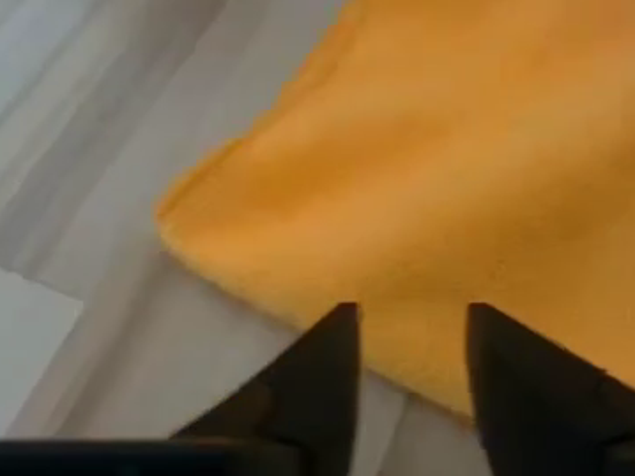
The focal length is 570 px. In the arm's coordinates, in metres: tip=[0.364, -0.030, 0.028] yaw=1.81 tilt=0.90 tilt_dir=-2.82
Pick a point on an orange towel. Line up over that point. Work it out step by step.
Orange towel: pixel (591, 135)
Where the gripper would land: (427, 386)
Error right in the picture: about 0.049 m
Error up in the picture: about 0.066 m
Picture right, in the arm's axes = (cos(yaw), sin(yaw)) = (cos(1.81), sin(1.81)) = (-0.237, 0.972)
Picture up, in the arm's axes = (-sin(yaw), cos(yaw)) = (-0.972, -0.237)
Move = error right * picture right + error up * picture up = 0.049 * (-0.237, 0.972) + 0.066 * (-0.972, -0.237) = (-0.076, 0.032) m
Goal = tip + move = (0.364, -0.030) + (-0.076, 0.032) = (0.288, 0.002) m
Length of the move = sqrt((-0.076)^2 + 0.032^2) = 0.082 m
Lined up before the move (within 0.02 m)? 0.082 >= 0.02, so no
